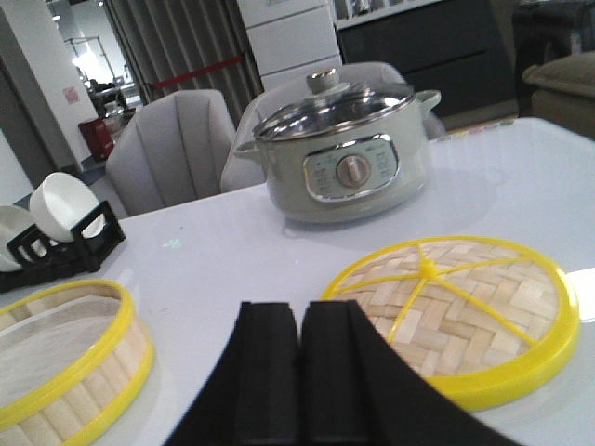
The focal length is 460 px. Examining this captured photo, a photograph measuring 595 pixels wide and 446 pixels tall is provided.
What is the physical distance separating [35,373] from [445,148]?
0.69 m

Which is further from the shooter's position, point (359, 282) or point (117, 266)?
point (117, 266)

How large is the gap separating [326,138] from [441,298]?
26.0 centimetres

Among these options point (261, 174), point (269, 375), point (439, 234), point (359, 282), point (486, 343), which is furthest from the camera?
point (261, 174)

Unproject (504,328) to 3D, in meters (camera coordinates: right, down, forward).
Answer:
(0.153, 0.085, 0.338)

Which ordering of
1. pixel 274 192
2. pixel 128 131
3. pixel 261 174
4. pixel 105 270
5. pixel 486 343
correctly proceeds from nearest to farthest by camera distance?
1. pixel 486 343
2. pixel 274 192
3. pixel 105 270
4. pixel 261 174
5. pixel 128 131

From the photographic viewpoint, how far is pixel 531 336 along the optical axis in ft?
1.08

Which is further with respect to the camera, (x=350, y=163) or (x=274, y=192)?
(x=274, y=192)

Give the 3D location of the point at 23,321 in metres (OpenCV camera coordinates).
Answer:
(-0.310, 0.126, 0.529)

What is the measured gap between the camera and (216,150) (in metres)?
1.47

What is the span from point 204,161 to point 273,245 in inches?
37.74

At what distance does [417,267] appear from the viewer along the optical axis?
0.42m

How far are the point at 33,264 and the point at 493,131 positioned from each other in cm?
81.8

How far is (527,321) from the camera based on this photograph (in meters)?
0.34

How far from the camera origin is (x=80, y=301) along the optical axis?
0.54 metres

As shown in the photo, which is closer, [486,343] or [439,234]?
[486,343]

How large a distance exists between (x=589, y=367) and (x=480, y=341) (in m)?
0.07

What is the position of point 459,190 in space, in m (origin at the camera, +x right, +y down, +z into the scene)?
(0.229, -0.031, 0.636)

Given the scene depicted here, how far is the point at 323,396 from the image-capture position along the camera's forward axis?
0.08 meters

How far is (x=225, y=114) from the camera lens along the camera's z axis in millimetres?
1457

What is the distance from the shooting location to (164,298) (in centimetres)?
58.2

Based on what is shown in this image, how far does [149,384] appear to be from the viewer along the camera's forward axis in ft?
1.43

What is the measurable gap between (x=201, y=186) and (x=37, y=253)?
81.3cm
